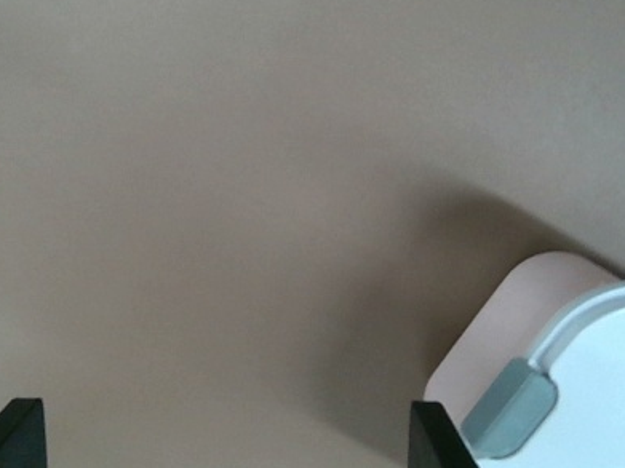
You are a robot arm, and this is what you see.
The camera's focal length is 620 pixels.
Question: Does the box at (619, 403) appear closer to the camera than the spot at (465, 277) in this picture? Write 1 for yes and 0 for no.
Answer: 1

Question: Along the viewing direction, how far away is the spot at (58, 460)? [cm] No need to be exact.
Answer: 59

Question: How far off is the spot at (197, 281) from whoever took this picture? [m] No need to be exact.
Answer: 0.53

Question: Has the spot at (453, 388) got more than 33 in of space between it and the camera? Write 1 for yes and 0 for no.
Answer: 0

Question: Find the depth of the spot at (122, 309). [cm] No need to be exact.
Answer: 54

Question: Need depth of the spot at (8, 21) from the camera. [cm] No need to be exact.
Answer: 46

